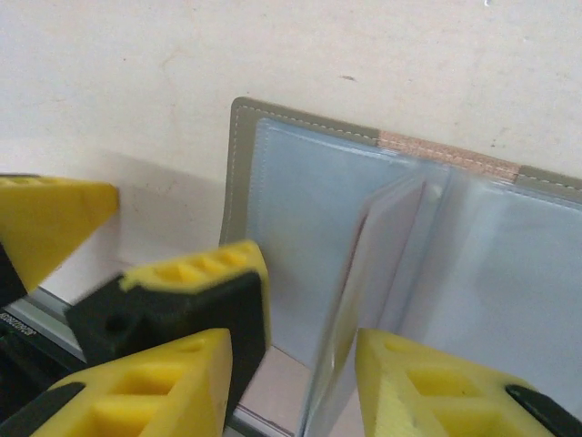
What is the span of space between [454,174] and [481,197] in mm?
11

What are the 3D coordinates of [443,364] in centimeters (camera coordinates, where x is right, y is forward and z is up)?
(3.1, 7.1, -2.9)

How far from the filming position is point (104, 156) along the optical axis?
0.19 meters

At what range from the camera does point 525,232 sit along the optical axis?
105 mm

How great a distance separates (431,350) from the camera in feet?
0.25

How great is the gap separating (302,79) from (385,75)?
31mm

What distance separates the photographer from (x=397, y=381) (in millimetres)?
65

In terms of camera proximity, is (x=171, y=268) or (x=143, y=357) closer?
(x=143, y=357)

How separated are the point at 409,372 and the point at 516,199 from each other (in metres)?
0.07

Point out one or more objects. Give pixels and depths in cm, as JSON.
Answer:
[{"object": "card holder", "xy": [300, 182], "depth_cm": 13.8}]

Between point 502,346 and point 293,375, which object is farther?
point 293,375

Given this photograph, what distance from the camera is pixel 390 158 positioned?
0.12 metres

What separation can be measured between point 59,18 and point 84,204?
0.10 meters

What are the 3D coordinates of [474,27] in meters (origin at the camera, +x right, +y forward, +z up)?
(0.054, 0.104, 0.056)

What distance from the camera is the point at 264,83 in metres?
0.14

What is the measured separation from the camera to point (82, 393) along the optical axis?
0.06 metres

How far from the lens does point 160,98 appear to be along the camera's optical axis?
16.6 centimetres

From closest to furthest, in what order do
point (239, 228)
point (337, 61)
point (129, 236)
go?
1. point (337, 61)
2. point (239, 228)
3. point (129, 236)
